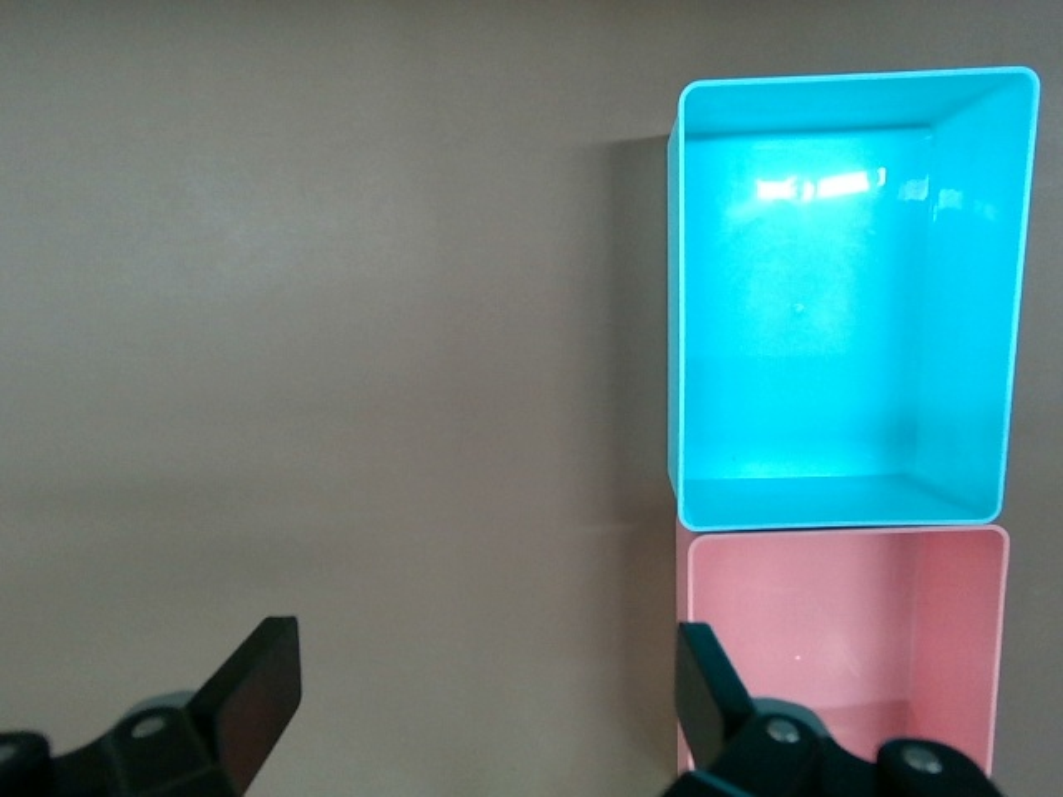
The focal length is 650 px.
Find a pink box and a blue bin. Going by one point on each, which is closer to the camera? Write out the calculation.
Pink box: pixel (869, 626), depth ≈ 59.5 cm
Blue bin: pixel (847, 208), depth ≈ 53.9 cm
Comparison: 53.9 < 59.5
Closer to the camera: blue bin
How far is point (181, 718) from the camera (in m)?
0.111
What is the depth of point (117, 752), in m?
0.100
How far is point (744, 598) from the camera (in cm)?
59.3
